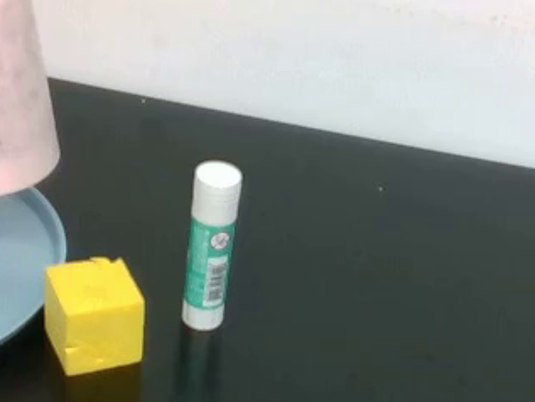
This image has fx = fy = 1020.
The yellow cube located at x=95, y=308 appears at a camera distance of 36.8 cm.
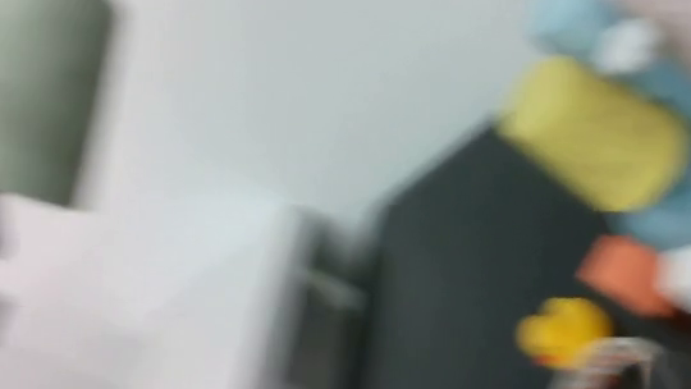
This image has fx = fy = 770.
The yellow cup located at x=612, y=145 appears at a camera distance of 36.3 cm.
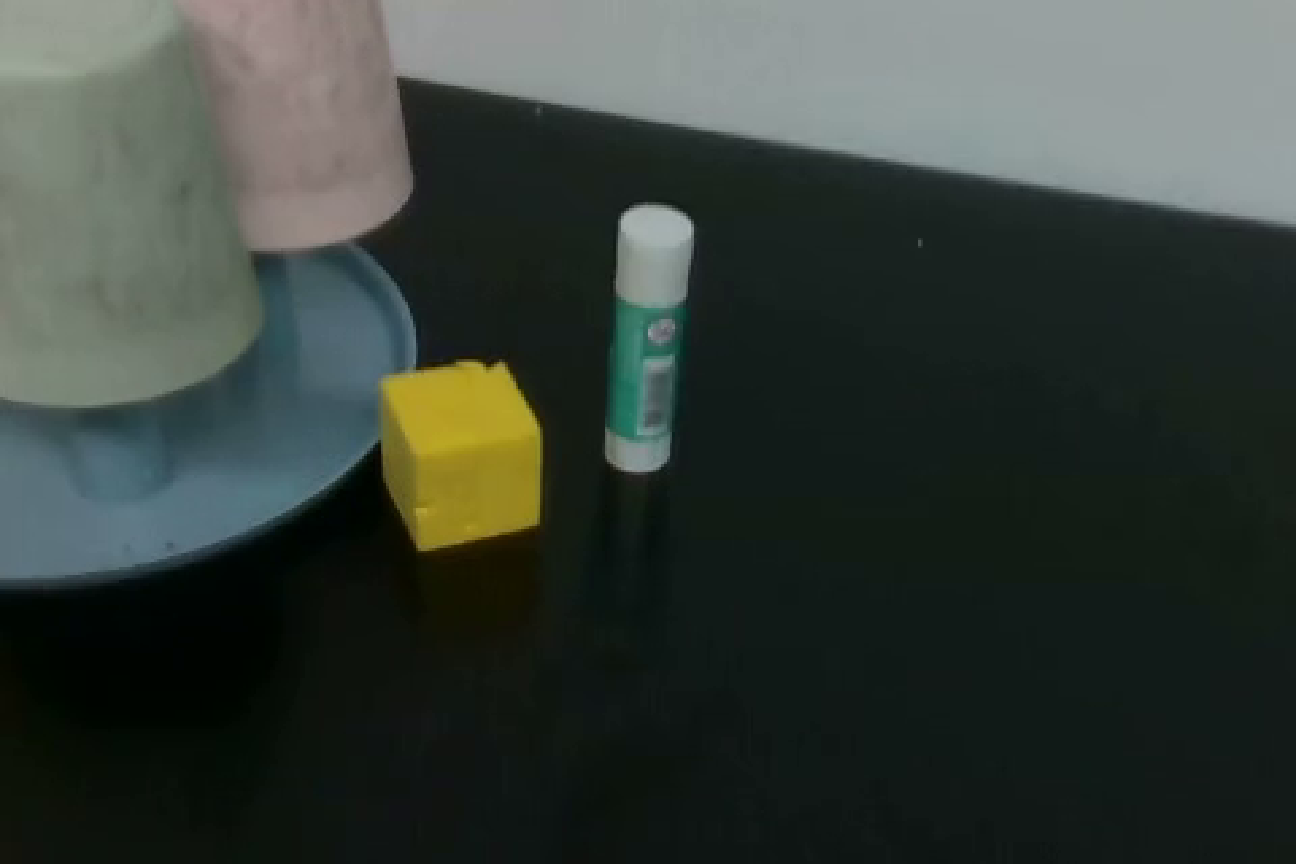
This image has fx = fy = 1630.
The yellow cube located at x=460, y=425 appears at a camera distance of 37.2 cm.
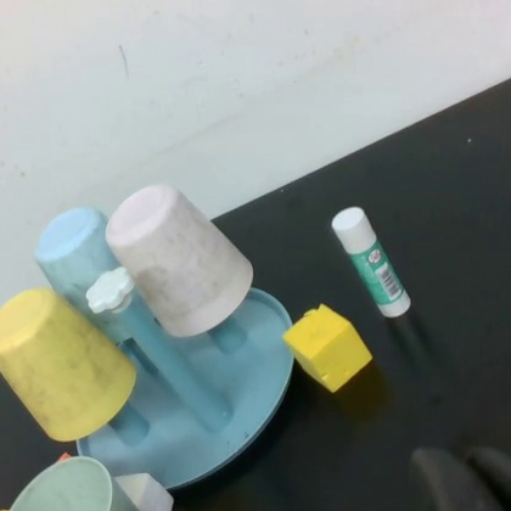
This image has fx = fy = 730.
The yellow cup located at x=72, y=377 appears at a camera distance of 37.2 cm.
